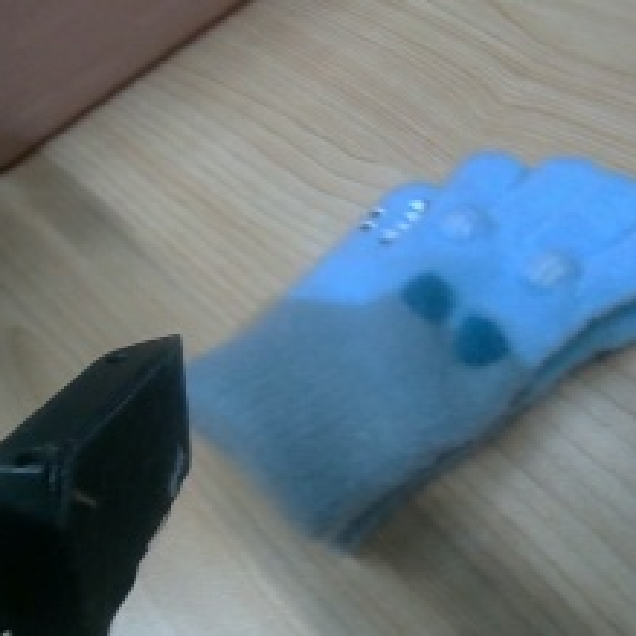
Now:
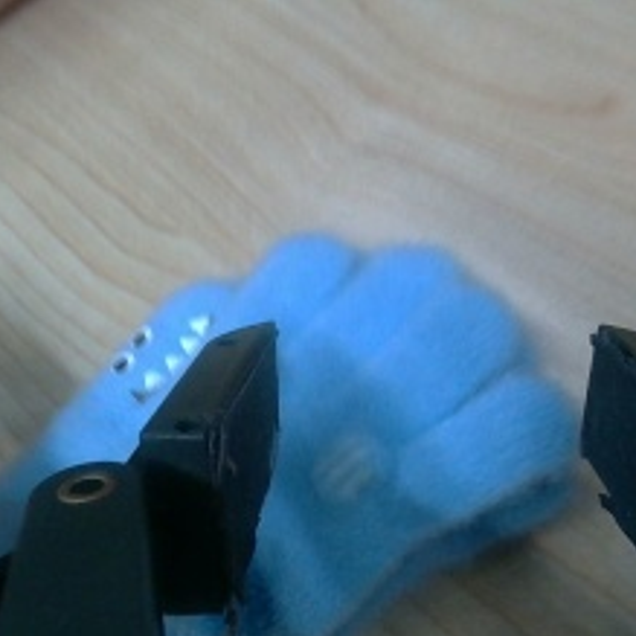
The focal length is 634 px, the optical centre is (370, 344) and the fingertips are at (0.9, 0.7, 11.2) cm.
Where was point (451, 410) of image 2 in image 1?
[610, 243]
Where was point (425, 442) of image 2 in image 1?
[594, 260]
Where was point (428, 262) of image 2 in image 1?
[581, 165]
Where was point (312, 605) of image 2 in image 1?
[530, 337]
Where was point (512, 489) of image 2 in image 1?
out of view
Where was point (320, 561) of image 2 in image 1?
[535, 313]
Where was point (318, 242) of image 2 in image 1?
[498, 158]
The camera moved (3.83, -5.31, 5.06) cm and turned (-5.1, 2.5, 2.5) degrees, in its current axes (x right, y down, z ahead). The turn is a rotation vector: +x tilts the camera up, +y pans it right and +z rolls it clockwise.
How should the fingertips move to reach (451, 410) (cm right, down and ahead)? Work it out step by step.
In image 1: (610, 243)
Lens distortion: small
With the camera's turn undone = (610, 243) rotated by (5.1, -2.5, -2.5) degrees = (577, 176)
Disparity in y = 176 − 410 = -234 px
Pixels from centre = 176 − 344 = -168 px
Depth = (focal length × move down − pixels from centre × move ahead) / disparity = (634 × (-5.31) − (-168) × 5.06) / (-234) = (-3366.54 − (-850.08)) / (-234) = -2516.46 / (-234) = 10.8 cm
Right of the camera = (x − centre x) × depth / focal length = (451 − 370) × 10.8 / 634 = 1.4 cm
Down from the camera = (y − centre y) × depth / focal length = (410 − 344) × 10.8 / 634 = 1.1 cm
From the fingertips = (right, down, depth) − fingertips = (1.4, 1.1, 10.8) − (0.9, 0.7, 11.2) = (0.5, 0.4, -0.4) cm
Between the fingers? yes
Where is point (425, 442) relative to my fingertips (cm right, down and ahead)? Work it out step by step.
In image 1: (594, 260)
Lens distortion: small
With the camera's turn undone = (594, 260) rotated by (5.1, -2.5, -2.5) degrees = (562, 194)
Disparity in y = 194 − 442 = -248 px
Pixels from centre = 194 − 344 = -150 px
Depth = (focal length × move down − pixels from centre × move ahead) / disparity = (634 × (-5.31) − (-150) × 5.06) / (-248) = (-3366.54 − (-759)) / (-248) = -2607.54 / (-248) = 10.5 cm
Right of the camera = (x − centre x) × depth / focal length = (425 − 370) × 10.5 / 634 = 0.9 cm
Down from the camera = (y − centre y) × depth / focal length = (442 − 344) × 10.5 / 634 = 1.6 cm
From the fingertips = (right, down, depth) − fingertips = (0.9, 1.6, 10.5) − (0.9, 0.7, 11.2) = (0.0, 0.9, -0.7) cm
Between the fingers? yes
